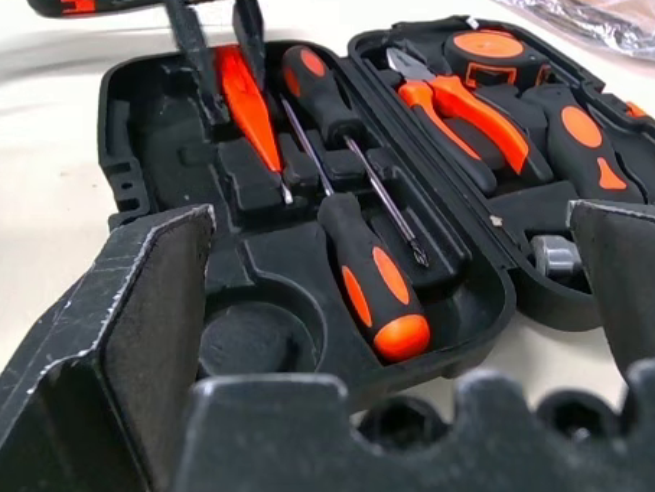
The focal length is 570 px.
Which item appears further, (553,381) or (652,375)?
(553,381)

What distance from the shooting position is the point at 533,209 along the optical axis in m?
0.26

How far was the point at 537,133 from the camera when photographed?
11.80 inches

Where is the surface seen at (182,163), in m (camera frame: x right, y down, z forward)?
(-0.075, -0.043, 0.296)

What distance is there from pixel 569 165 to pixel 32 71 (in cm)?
32.9

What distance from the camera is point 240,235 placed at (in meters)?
0.26

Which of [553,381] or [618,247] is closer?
[618,247]

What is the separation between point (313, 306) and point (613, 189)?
15.8cm

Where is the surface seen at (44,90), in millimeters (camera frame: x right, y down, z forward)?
(-173, -96, 349)

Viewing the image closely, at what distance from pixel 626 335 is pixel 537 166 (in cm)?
21.6

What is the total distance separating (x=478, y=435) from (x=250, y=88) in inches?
11.37

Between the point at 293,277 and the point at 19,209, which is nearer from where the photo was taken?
the point at 293,277

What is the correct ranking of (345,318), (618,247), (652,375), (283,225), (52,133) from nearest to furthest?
(652,375)
(618,247)
(345,318)
(283,225)
(52,133)

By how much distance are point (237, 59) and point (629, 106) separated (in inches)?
9.08

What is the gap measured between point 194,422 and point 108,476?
2.5 centimetres

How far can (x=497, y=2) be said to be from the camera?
0.50m

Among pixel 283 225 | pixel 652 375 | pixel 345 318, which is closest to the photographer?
pixel 652 375

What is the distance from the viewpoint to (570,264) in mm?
239

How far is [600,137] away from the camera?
29.4 cm

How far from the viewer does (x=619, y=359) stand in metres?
0.09

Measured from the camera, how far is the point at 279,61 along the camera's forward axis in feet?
1.15

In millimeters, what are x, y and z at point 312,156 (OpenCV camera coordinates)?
(-7, -45, 284)

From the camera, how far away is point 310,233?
0.24 meters
